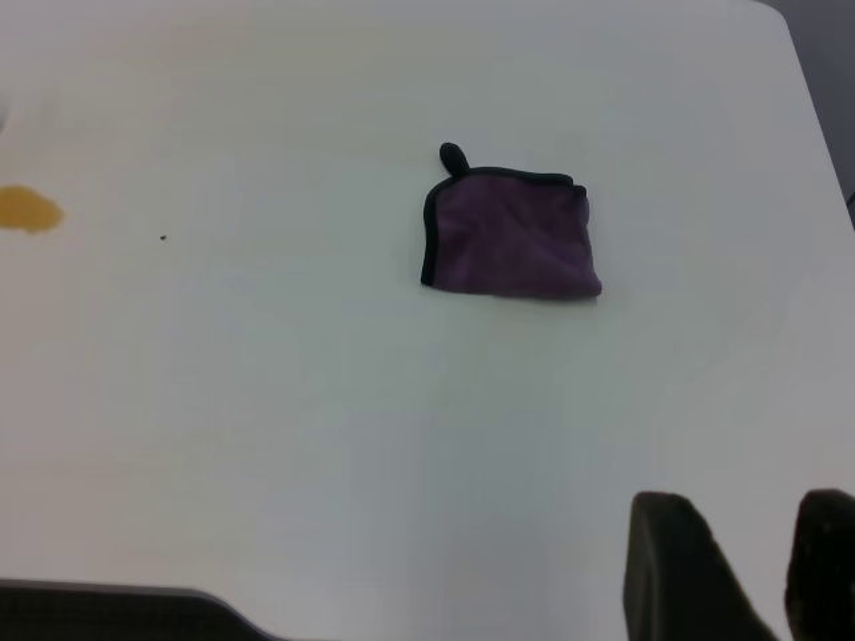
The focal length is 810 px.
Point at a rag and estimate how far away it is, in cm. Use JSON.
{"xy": [515, 241], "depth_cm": 58.1}
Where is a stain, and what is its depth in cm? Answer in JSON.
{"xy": [27, 210], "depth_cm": 59.1}
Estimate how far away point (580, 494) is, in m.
0.502
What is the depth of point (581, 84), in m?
0.702
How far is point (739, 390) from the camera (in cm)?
55.0
